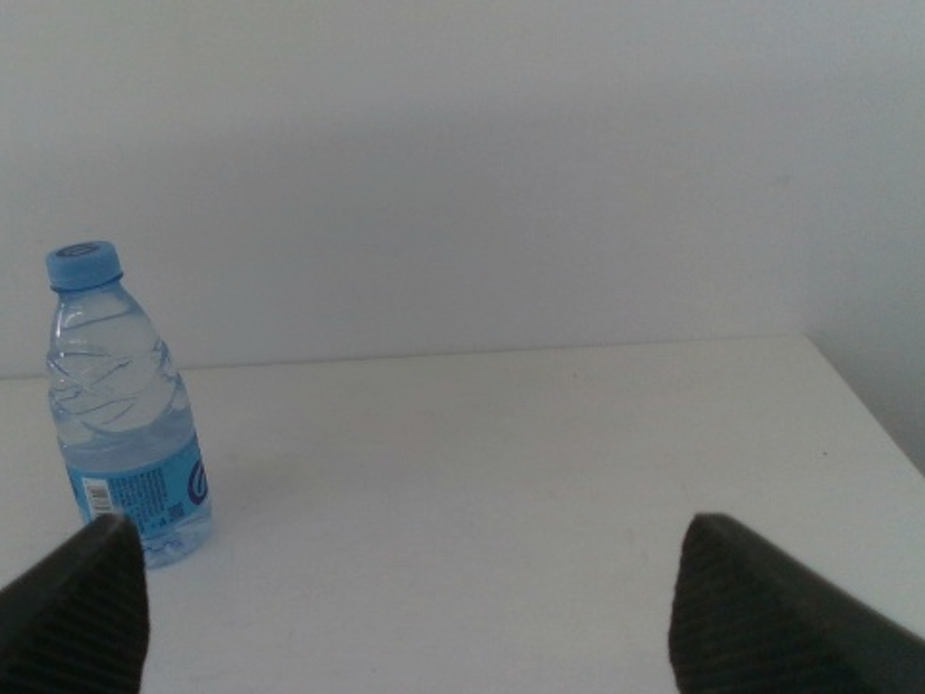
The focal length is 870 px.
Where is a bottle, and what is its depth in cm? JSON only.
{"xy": [122, 413], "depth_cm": 40.9}
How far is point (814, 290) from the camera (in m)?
0.601
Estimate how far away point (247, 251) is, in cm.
63.3
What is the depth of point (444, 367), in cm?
62.7
